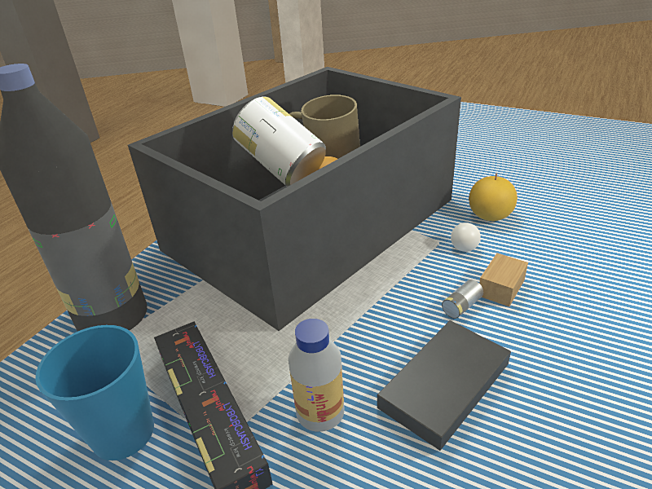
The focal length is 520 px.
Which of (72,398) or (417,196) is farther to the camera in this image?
(417,196)

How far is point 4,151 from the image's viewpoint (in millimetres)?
491

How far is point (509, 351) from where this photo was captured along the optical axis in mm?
544

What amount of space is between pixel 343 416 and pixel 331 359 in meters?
0.089

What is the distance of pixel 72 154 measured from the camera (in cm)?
50.7

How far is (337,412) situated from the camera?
500 millimetres

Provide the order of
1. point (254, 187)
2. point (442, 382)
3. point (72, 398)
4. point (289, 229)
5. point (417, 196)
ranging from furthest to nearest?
1. point (254, 187)
2. point (417, 196)
3. point (289, 229)
4. point (442, 382)
5. point (72, 398)

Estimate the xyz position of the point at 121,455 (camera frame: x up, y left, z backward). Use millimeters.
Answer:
(-200, 193, -490)

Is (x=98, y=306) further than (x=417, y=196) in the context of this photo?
No

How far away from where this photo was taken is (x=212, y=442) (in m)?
0.463

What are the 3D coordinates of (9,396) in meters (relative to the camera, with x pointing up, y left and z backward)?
(-0.165, 0.344, -0.563)

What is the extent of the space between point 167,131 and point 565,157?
682 mm

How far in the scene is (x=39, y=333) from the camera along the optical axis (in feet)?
2.101

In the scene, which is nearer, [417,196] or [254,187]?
[417,196]

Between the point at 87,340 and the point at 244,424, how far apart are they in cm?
16.8

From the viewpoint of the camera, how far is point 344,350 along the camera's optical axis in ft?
1.932

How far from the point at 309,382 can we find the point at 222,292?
0.257 meters

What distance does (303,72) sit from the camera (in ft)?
7.396

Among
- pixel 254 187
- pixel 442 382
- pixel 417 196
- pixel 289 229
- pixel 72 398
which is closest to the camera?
pixel 72 398

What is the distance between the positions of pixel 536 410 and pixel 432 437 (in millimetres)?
115

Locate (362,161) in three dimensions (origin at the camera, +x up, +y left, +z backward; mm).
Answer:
(98, -43, -617)

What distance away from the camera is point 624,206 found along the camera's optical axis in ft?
2.594

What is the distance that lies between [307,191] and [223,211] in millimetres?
96
